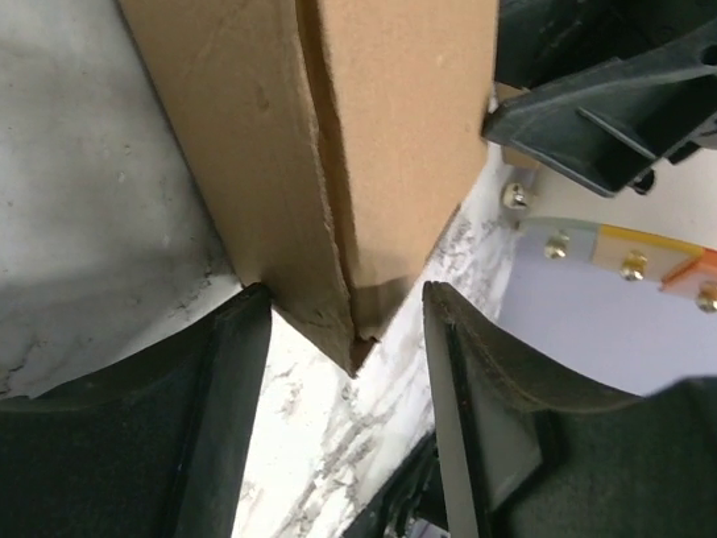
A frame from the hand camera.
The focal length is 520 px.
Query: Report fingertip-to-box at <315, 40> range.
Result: Roughly 85 millimetres
